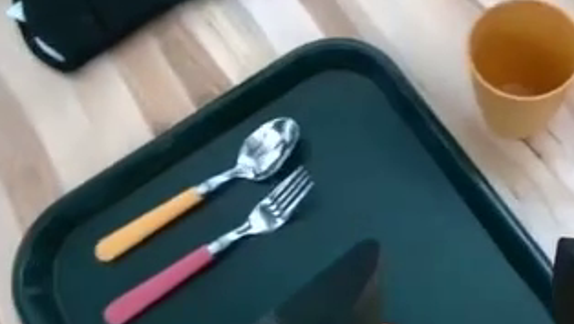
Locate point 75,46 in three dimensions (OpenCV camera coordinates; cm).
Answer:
(-19.3, -10.9, 61.3)

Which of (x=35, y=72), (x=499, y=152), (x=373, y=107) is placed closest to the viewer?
(x=499, y=152)

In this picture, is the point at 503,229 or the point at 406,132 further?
the point at 406,132

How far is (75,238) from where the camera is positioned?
21.73 inches

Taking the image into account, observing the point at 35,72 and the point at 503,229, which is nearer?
the point at 503,229

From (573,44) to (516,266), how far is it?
0.173 metres

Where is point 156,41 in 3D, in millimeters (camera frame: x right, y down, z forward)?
(-121, -116, 611)

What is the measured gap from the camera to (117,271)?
0.530m

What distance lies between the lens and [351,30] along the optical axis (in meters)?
0.556

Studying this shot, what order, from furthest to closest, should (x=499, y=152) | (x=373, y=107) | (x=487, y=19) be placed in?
(x=373, y=107)
(x=499, y=152)
(x=487, y=19)

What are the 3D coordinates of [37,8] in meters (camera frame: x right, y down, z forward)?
(-0.237, -0.150, 0.642)

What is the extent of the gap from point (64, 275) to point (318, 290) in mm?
502

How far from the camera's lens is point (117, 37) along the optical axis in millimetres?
614

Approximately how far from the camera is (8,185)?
0.593 metres

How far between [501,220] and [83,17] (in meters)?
0.442

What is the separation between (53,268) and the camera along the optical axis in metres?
0.546

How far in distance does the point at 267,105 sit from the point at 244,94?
0.024 meters

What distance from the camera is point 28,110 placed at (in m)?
0.620

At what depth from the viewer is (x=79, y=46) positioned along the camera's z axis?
61.2 centimetres

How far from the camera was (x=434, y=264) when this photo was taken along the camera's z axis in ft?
1.492

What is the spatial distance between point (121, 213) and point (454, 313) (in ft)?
0.971

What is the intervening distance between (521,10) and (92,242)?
1.316 feet

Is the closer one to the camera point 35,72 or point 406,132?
point 406,132
